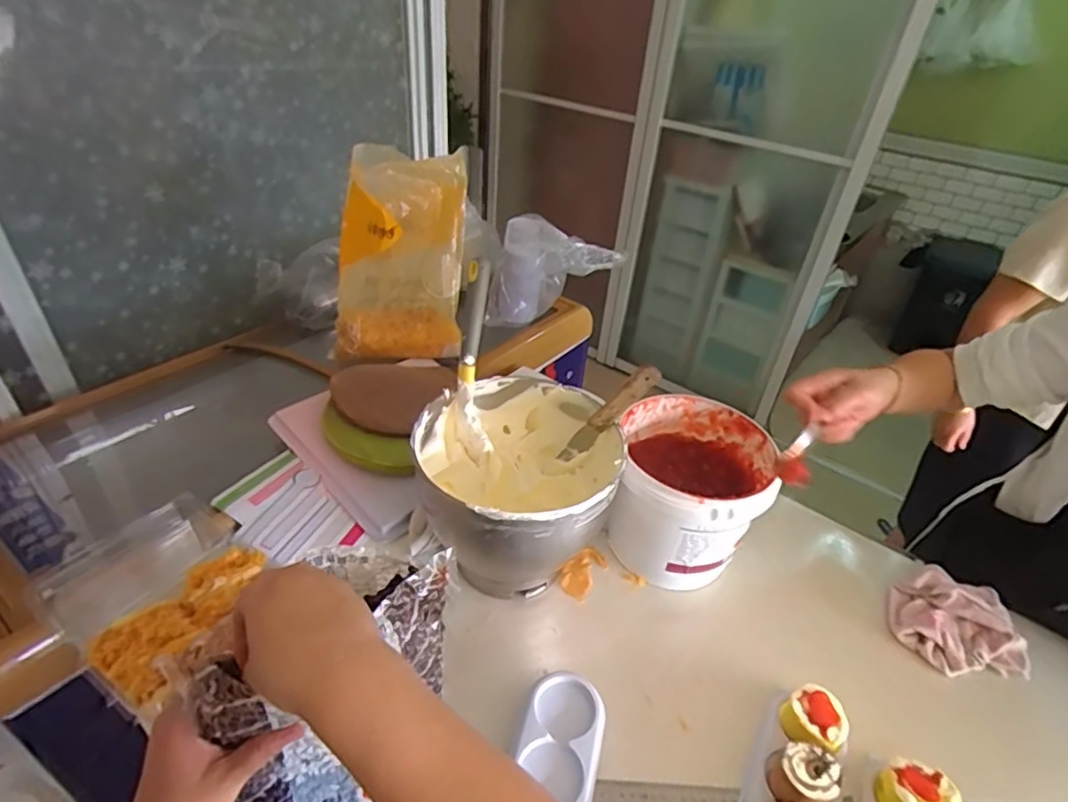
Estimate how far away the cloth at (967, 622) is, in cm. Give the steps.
Edges: (886, 599), (1028, 658)
True size ~ 19.6 cm
Size in the image = sqrt((1028 - 886)**2 + (658 - 599)**2) = 154 px
Focal length ~ 580 px
Distance = focal length * true size / size in the image = 580 * 19.6 / 154 = 73.8 cm
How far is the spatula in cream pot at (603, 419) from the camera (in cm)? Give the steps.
Edges: (562, 460), (656, 367)
True size ~ 16.0 cm
Size in the image = sqrt((656 - 562)**2 + (460 - 367)**2) = 132 px
Distance = focal length * true size / size in the image = 580 * 16.0 / 132 = 70.3 cm
